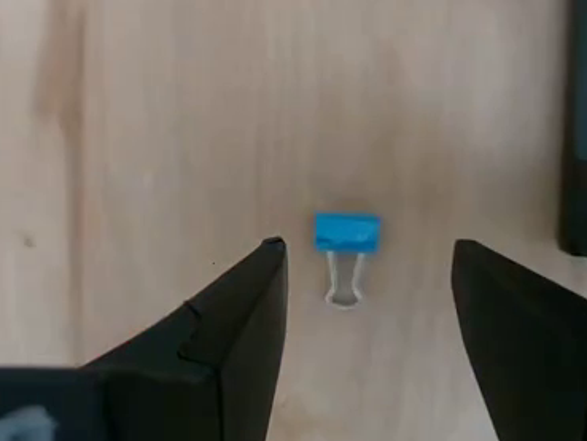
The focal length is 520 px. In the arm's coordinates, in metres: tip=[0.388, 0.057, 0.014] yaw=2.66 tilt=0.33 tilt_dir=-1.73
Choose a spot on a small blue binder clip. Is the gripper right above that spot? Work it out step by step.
Small blue binder clip: at (345, 236)
Spot straight below the gripper: (369, 244)
Error right in the image ≈ -0.005 m
Error up in the image ≈ 0.002 m
Image right, in the arm's axes = (cos(yaw), sin(yaw)) = (cos(2.66), sin(2.66)) = (-0.886, 0.463)
Image up, in the arm's axes = (-sin(yaw), cos(yaw)) = (-0.463, -0.886)
Move = error right × image right + error up × image up = -0.005 × (-0.886, 0.463) + 0.002 × (-0.463, -0.886) = (0.004, -0.004) m
New position = tip + move = (0.388, 0.057) + (0.004, -0.004) = (0.392, 0.053) m
Distance to move = √(0.004² + (-0.004)²) = 0.006 m
Lined up (within 0.02 m)? 0.006 < 0.02, so yes
